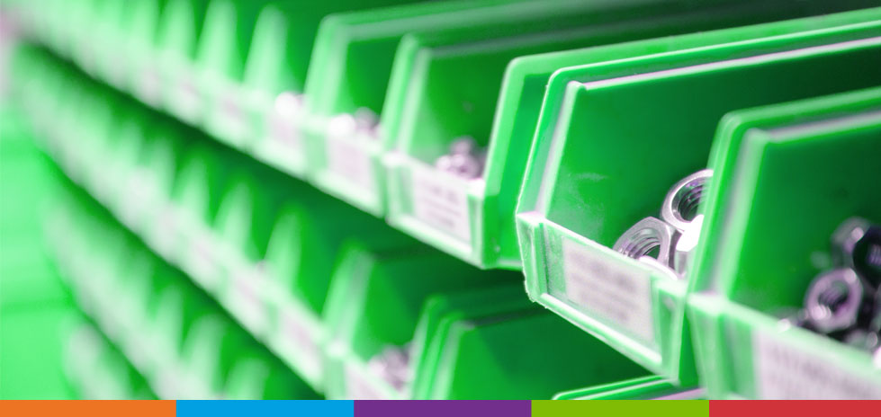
The actual distance between the metal nut at [648, 240] and the white label at [608, 289] is close to 4 centimeters.
The distance from the camera to the metal nut at [648, 240] is 68 centimeters.
In this image, the depth of the white label at [608, 289] is roughly 65 centimeters.
